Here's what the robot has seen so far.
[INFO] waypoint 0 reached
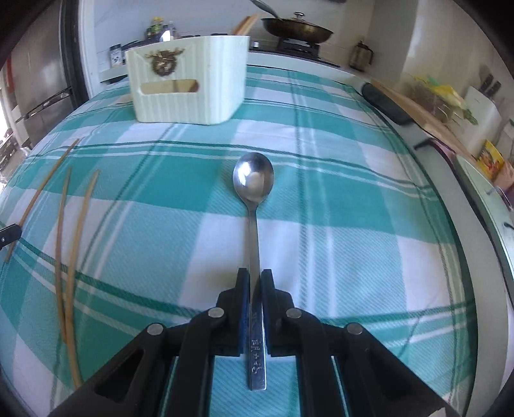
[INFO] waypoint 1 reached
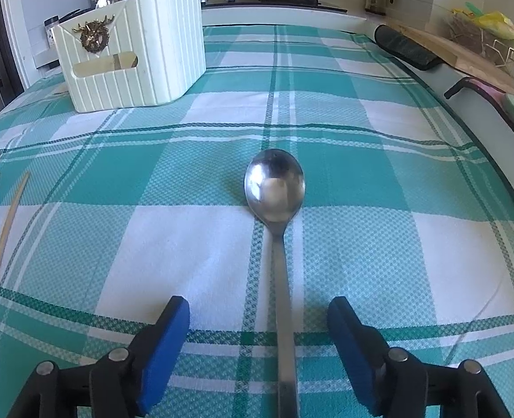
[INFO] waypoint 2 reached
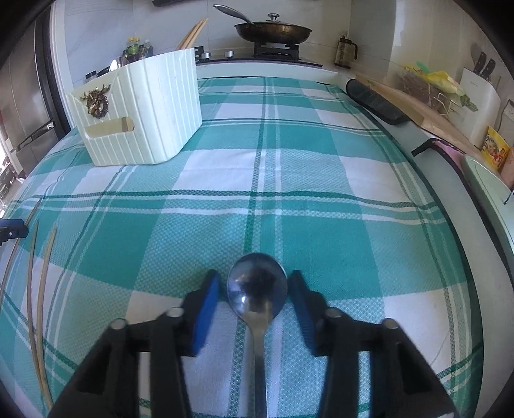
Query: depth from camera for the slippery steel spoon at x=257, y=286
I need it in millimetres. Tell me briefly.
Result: Looks like 106 millimetres.
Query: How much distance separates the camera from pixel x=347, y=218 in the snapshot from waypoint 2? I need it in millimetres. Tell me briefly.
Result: About 155 millimetres from the camera.
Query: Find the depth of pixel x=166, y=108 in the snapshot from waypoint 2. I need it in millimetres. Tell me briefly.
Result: About 169 millimetres from the camera.
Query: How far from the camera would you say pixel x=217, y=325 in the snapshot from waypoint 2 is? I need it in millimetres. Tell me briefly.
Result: Depth: 106 millimetres.
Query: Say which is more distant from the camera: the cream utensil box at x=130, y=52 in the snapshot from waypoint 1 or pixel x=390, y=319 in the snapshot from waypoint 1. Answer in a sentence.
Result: I'd go with the cream utensil box at x=130, y=52 in the snapshot from waypoint 1.
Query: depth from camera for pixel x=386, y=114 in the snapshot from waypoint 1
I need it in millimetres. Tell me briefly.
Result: Roughly 247 millimetres.
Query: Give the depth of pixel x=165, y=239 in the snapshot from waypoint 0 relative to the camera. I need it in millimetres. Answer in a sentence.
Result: I'd estimate 137 millimetres.
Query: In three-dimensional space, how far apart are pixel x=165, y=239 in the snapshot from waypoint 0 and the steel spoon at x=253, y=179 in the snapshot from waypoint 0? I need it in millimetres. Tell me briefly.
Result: Somewhere around 86 millimetres.
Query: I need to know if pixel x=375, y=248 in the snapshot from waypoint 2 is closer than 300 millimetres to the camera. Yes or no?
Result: yes
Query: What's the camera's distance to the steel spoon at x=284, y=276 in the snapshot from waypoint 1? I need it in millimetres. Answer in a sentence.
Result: The steel spoon at x=284, y=276 in the snapshot from waypoint 1 sits about 128 millimetres away.
